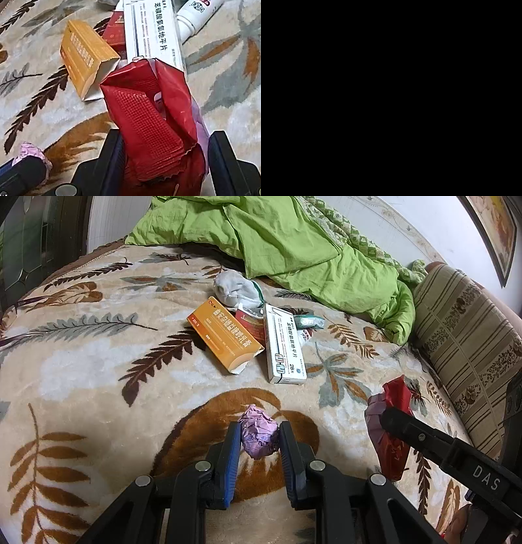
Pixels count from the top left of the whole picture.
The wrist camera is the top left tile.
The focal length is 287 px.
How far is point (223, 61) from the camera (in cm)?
25.5
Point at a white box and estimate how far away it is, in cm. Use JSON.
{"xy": [154, 27], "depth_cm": 27.5}
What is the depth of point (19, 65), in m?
0.39
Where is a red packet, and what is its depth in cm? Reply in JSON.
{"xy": [158, 160], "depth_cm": 10.3}
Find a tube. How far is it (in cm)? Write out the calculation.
Location: (200, 11)
Edges: (187, 0), (207, 21)
Span in the image = √((207 - 187)² + (21 - 0)²) = 29 px
Actual span ≈ 3.0 cm
Distance = focal length × actual span / span in the image = 287 × 3.0 / 29 = 29.7 cm
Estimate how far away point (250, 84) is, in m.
0.22
